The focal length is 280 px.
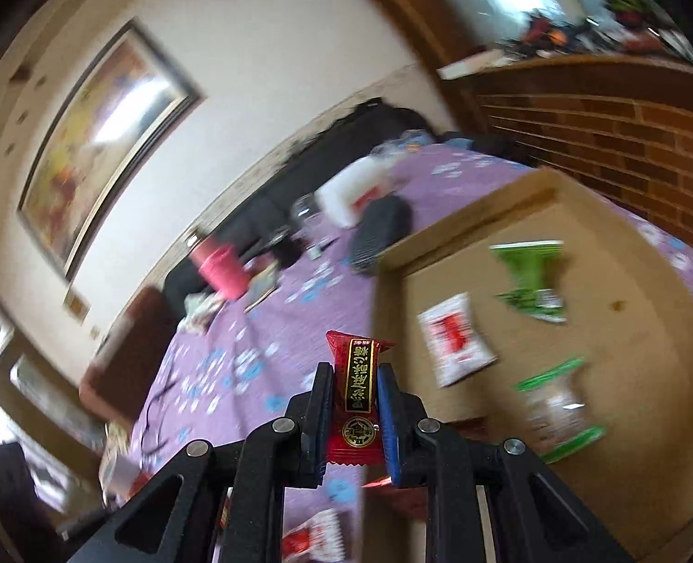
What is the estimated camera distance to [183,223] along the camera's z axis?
5.243ft

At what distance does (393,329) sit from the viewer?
238mm

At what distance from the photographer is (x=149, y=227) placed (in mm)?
1558

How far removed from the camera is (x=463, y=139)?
104.0cm

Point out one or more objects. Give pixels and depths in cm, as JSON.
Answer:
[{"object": "green pack", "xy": [533, 278], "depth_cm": 15.5}, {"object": "slim red candy", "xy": [356, 396], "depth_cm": 11.0}, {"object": "white sachet", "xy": [457, 338], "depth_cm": 18.4}]

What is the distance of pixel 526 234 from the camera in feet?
0.721

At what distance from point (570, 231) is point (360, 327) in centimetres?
22.5

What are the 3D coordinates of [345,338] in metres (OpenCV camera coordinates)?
(0.000, 0.027, 0.129)

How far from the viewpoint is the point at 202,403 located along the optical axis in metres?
0.364

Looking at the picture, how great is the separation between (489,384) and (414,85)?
178.8cm

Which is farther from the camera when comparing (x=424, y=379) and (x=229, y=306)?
(x=229, y=306)

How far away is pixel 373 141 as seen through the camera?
1.338 meters

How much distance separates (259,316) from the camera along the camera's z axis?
1.477 feet

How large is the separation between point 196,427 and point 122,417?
1.220 metres

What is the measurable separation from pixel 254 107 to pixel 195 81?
44.3cm

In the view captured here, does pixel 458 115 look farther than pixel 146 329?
No

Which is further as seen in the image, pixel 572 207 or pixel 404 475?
pixel 572 207

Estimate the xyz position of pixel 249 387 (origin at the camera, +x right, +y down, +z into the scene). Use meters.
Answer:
(-0.121, 0.129, 0.318)
